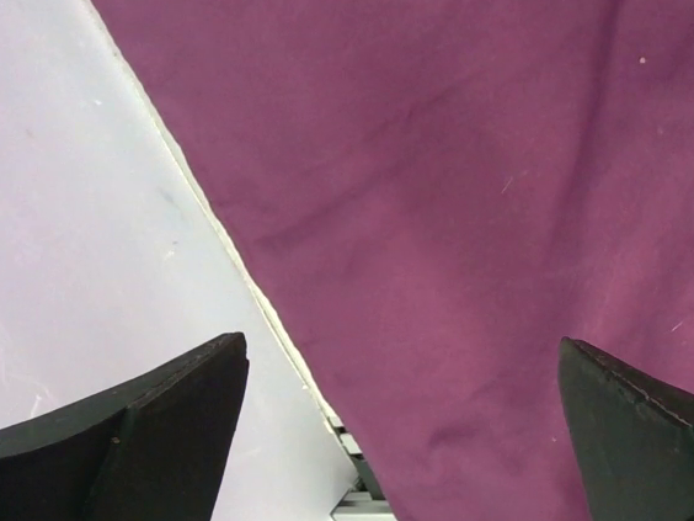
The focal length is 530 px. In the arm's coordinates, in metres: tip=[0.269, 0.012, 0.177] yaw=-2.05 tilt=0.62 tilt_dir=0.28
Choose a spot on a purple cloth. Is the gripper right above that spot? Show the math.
Purple cloth: pixel (512, 168)
Going straight down, the gripper lands at: (540, 201)
Gap right in the picture ≈ -0.015 m
Gap up in the picture ≈ 0.017 m
Picture right, in the arm's axes = (cos(yaw), sin(yaw)) = (cos(-2.05), sin(-2.05)) = (-0.461, -0.887)
Picture up, in the arm's axes = (-sin(yaw), cos(yaw)) = (0.887, -0.461)
Move = gap right × picture right + gap up × picture up = -0.015 × (-0.461, -0.887) + 0.017 × (0.887, -0.461) = (0.022, 0.005) m
Goal = tip + move = (0.269, 0.012) + (0.022, 0.005) = (0.291, 0.017) m
Length of the move = √(0.022² + 0.005²) = 0.023 m
Lined up (within 0.02 m)? 0.023 ≥ 0.02, so no
